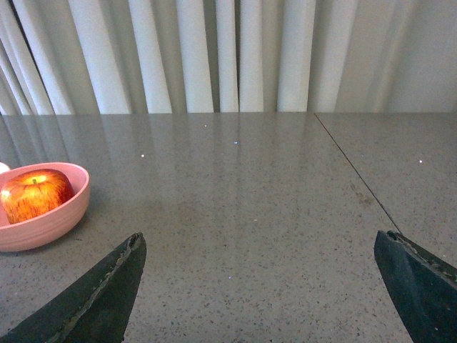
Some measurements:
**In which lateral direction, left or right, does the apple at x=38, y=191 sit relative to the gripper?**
Left, that's it.

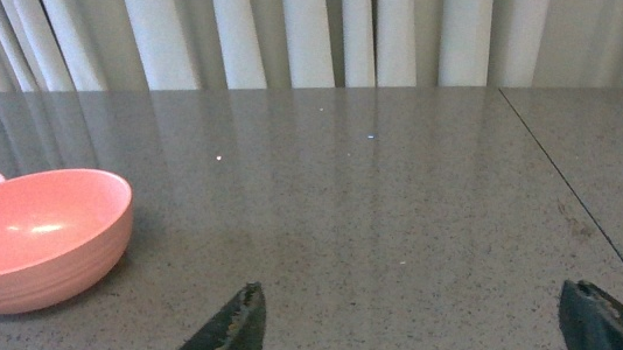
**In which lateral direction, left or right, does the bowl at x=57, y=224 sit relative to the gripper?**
Left, that's it.

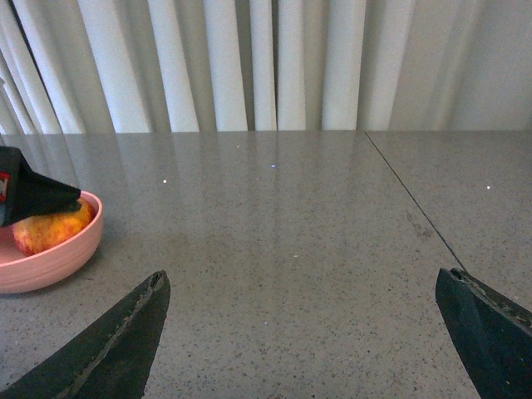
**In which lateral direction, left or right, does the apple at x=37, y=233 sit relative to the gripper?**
Left, that's it.

